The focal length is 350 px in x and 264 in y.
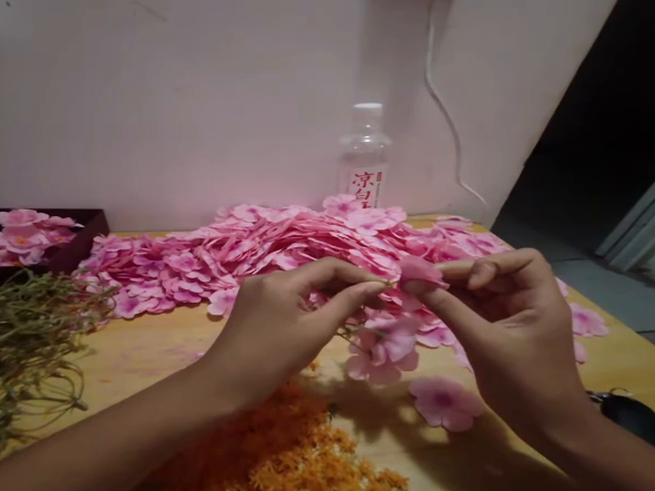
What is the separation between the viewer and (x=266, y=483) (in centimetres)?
20.8

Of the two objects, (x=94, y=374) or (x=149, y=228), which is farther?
(x=149, y=228)

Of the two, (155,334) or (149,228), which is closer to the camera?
(155,334)

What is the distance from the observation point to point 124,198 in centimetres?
46.6

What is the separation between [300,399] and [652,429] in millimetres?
240

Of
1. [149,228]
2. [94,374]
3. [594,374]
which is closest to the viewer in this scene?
[94,374]

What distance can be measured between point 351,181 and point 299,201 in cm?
10.5

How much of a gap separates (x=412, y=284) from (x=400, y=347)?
2.04 inches

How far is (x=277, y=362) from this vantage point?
6.85 inches

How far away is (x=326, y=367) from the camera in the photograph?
306mm

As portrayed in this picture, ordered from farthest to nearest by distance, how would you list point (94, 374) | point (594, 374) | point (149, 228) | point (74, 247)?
point (149, 228), point (74, 247), point (594, 374), point (94, 374)

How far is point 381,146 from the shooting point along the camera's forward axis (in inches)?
16.48

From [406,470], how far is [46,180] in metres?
0.56

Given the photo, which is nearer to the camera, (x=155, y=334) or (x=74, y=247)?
(x=155, y=334)

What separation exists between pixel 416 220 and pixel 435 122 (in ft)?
0.61

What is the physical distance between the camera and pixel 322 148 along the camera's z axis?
0.47 meters

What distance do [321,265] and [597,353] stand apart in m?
0.28

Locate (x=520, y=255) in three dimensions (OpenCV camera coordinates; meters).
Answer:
(0.100, 0.006, 0.196)

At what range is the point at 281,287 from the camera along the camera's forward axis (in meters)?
0.19

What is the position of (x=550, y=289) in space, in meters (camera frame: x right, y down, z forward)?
(0.112, 0.030, 0.192)

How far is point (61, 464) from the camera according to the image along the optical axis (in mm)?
146

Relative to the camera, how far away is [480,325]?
18.8 centimetres

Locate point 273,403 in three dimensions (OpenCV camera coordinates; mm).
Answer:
(-41, 155, 258)
